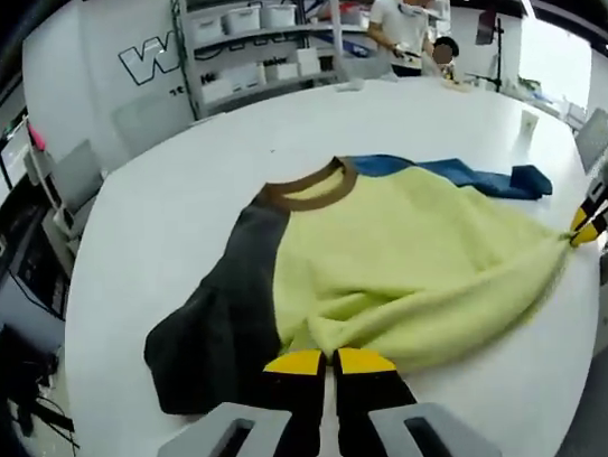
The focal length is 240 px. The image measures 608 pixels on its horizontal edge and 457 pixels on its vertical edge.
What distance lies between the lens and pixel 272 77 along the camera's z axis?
6.603 feet

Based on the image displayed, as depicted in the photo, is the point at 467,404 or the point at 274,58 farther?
the point at 274,58

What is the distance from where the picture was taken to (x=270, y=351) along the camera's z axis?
0.15m

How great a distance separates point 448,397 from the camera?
11.4cm

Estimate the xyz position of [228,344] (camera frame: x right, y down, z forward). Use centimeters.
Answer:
(-5.4, 7.9, 14.5)

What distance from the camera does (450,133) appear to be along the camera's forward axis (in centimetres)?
44.6

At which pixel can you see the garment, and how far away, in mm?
(414, 263), 196 mm

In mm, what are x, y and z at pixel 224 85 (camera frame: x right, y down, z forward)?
(-706, -1214, 1688)

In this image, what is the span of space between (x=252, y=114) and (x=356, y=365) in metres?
0.83

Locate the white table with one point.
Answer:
(168, 196)

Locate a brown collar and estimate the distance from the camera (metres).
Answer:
(308,185), 0.323 metres

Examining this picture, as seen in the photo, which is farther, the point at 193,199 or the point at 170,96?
the point at 170,96

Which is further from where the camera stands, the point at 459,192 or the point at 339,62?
the point at 339,62

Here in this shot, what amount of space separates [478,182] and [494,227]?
9.2 cm

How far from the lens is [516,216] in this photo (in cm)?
22.2

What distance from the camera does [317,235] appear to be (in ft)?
0.83

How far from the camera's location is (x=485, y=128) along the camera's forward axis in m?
0.48

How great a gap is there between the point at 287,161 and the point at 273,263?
23.1 cm

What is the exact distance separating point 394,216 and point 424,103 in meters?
0.67

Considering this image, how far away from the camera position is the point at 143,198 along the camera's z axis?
0.42 m
